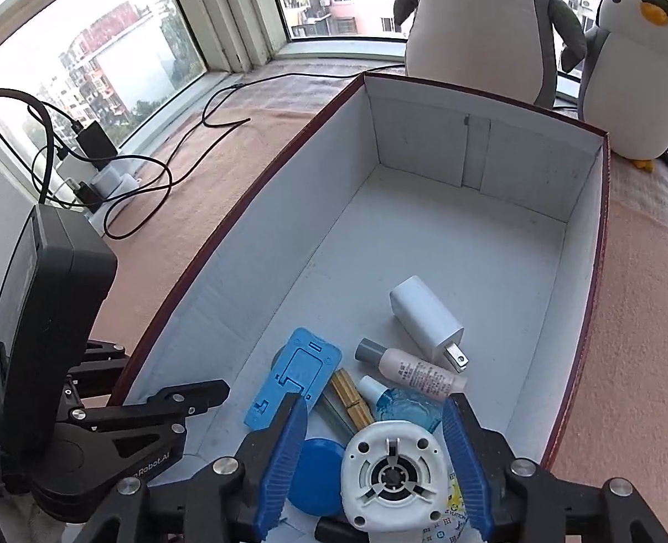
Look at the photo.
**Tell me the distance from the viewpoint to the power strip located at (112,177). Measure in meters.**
0.382 meters

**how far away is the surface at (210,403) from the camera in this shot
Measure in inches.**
7.7 inches

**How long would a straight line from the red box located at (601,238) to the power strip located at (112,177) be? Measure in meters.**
0.511 meters

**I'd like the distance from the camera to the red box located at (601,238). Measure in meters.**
0.126 meters

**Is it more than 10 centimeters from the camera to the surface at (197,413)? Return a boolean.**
true

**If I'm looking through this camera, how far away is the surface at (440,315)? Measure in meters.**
0.192 meters

